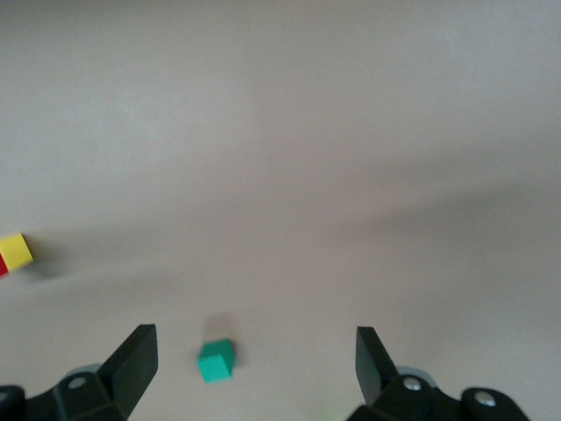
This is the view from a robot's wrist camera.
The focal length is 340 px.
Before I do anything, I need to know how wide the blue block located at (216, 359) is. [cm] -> 6.4 cm
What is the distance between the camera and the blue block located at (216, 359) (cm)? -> 57.9 cm
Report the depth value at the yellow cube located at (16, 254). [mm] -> 552 mm
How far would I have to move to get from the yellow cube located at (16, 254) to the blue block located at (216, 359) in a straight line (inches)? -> 14.7 in
